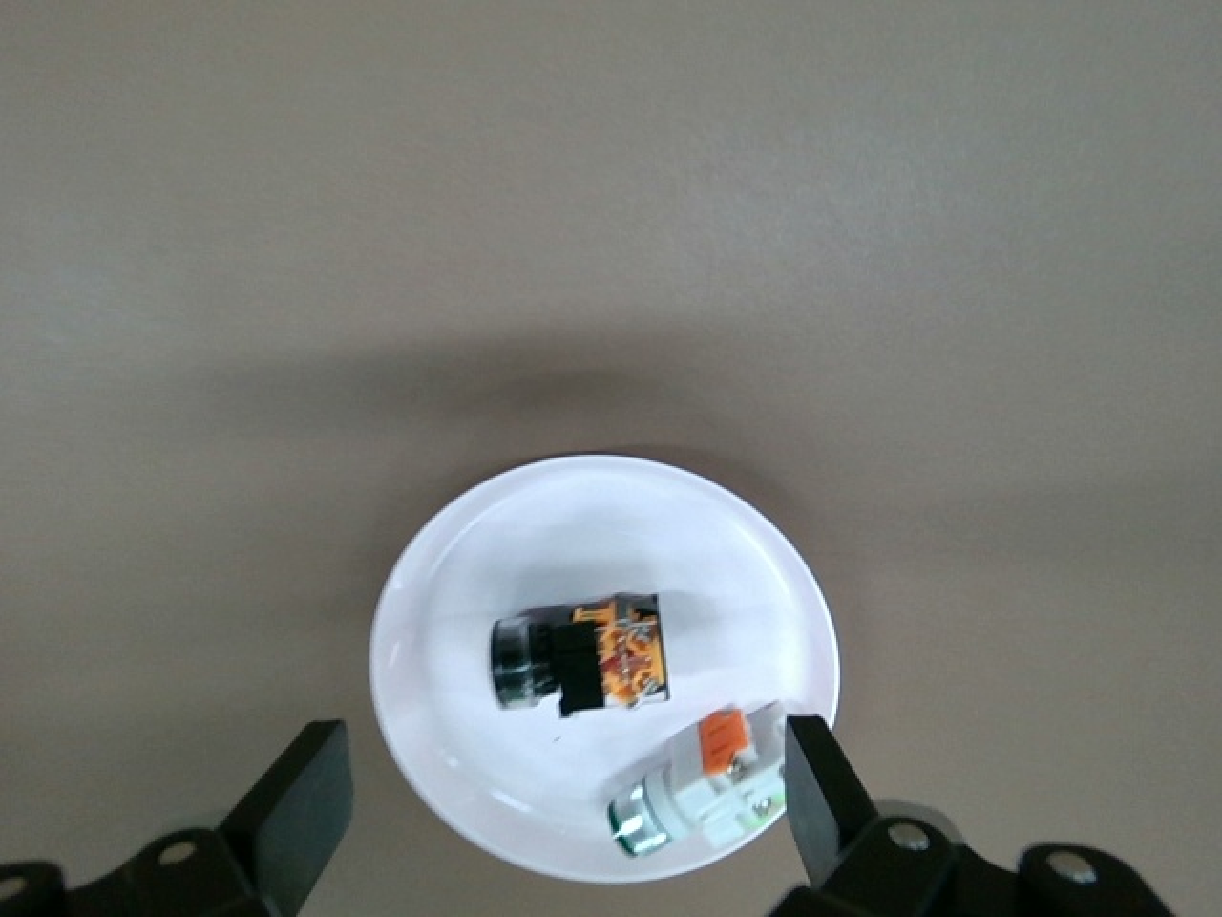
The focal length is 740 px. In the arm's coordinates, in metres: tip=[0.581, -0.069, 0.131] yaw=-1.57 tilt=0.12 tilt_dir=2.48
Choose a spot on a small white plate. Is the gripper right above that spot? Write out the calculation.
Small white plate: at (583, 526)
Where the gripper would land: (608, 543)
Offset right in the image ≈ -0.010 m
Offset up in the image ≈ 0.007 m
Image right, in the arm's axes = (cos(yaw), sin(yaw)) = (cos(-1.57), sin(-1.57)) = (0.001, -1.000)
Image up, in the arm's axes = (-sin(yaw), cos(yaw)) = (1.000, 0.001)
Move = offset right × image right + offset up × image up = -0.010 × (0.001, -1.000) + 0.007 × (1.000, 0.001) = (0.007, 0.010) m
Target = tip + move = (0.581, -0.069) + (0.007, 0.010) = (0.588, -0.059) m
Length of the move = √(0.007² + 0.010²) = 0.012 m
Lined up (within 0.02 m)? 0.012 < 0.02, so yes
